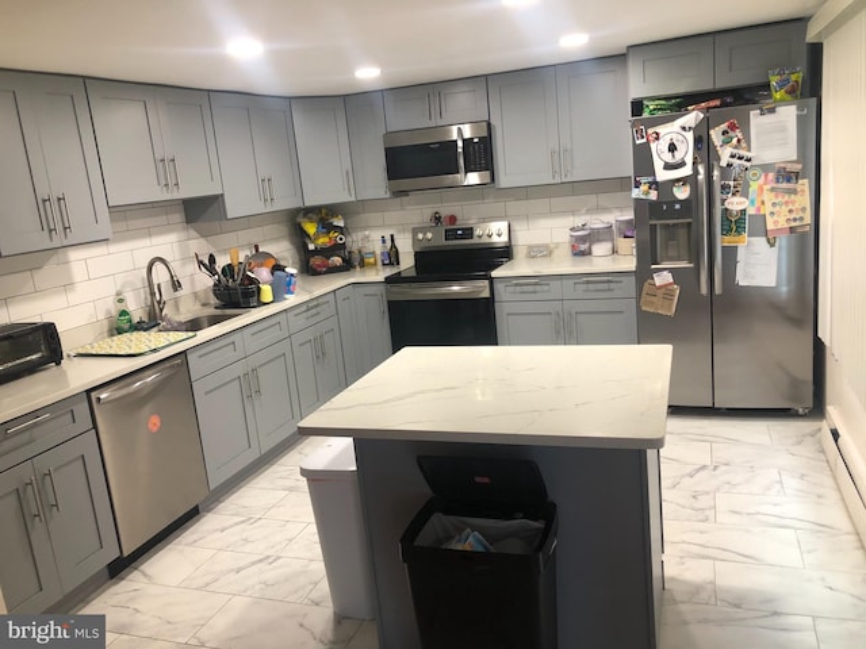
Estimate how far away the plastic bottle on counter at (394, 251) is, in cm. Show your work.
Opposite edges: (392, 233), (395, 266)
True size ≈ 24.7 cm
Apparent size = √((395 - 392)² + (266 - 233)²) = 33 px
Focal length ≈ 700 px
Depth = focal length × true size / apparent size = 700 × 24.7 / 33 = 523.9 cm
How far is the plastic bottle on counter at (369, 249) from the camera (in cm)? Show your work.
Opposite edges: (365, 231), (370, 267)
True size ≈ 27.6 cm
Apparent size = √((370 - 365)² + (267 - 231)²) = 36 px
Depth = focal length × true size / apparent size = 700 × 27.6 / 36 = 536.7 cm
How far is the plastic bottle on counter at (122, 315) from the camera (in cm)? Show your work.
Opposite edges: (120, 292), (119, 334)
True size ≈ 22.0 cm
Apparent size = √((120 - 119)² + (334 - 292)²) = 42 px
Depth = focal length × true size / apparent size = 700 × 22.0 / 42 = 366.7 cm
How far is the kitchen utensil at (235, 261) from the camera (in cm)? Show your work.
Opposite edges: (235, 247), (235, 278)
True size ≈ 19.4 cm
Apparent size = 278 - 247 = 31 px
Depth = focal length × true size / apparent size = 700 × 19.4 / 31 = 438.1 cm
